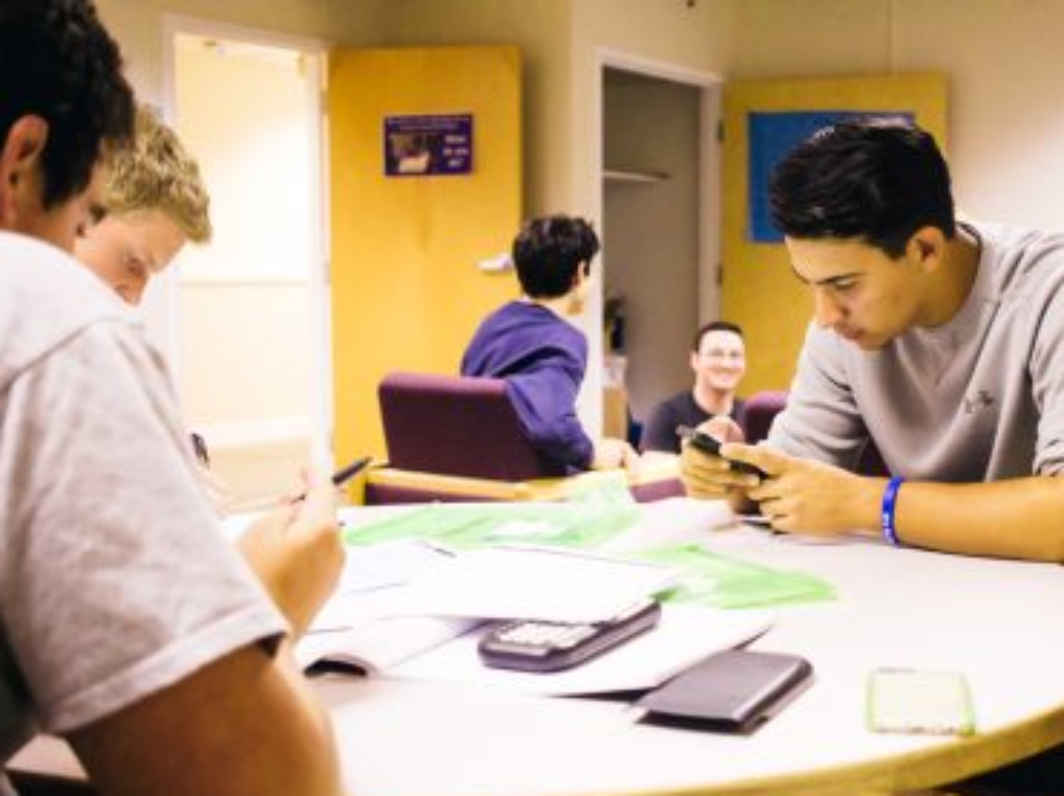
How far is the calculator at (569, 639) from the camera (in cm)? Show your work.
Edges: (477, 651), (658, 621)
True size ~ 14.9 cm
Size in the image = sqrt((658 - 477)**2 + (651 - 621)**2) = 183 px
Focal length ~ 1450 px
Distance = focal length * true size / size in the image = 1450 * 14.9 / 183 = 118.1 cm
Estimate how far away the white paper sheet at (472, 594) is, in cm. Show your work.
Edges: (340, 591), (677, 580)
True size ~ 31.8 cm
Size in the image = sqrt((677 - 340)**2 + (591 - 580)**2) = 337 px
Distance = focal length * true size / size in the image = 1450 * 31.8 / 337 = 136.8 cm
